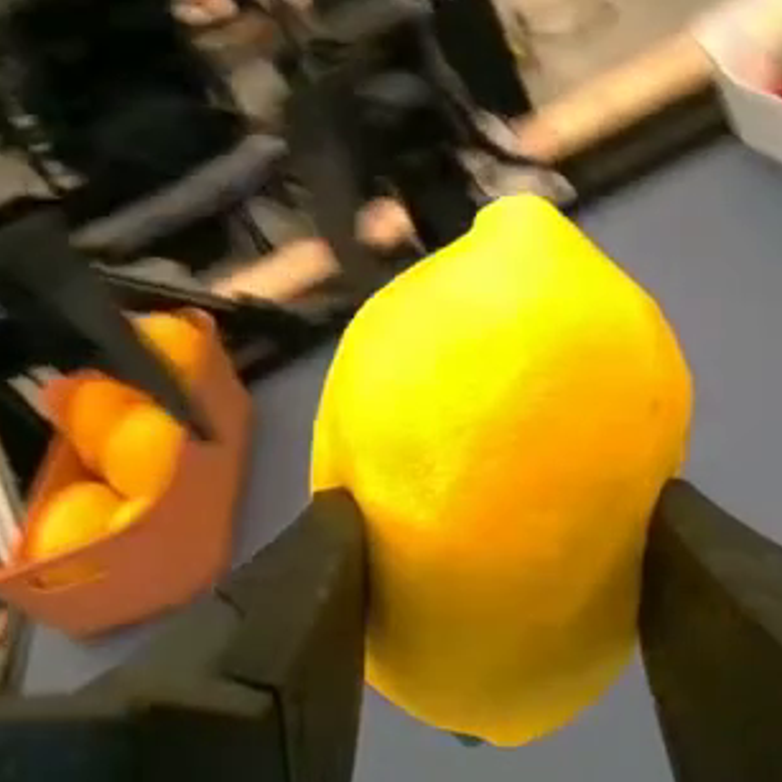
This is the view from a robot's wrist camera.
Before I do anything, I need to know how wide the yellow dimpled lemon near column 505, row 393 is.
Around 4.2 centimeters.

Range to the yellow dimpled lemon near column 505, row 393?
Around 9.0 centimeters.

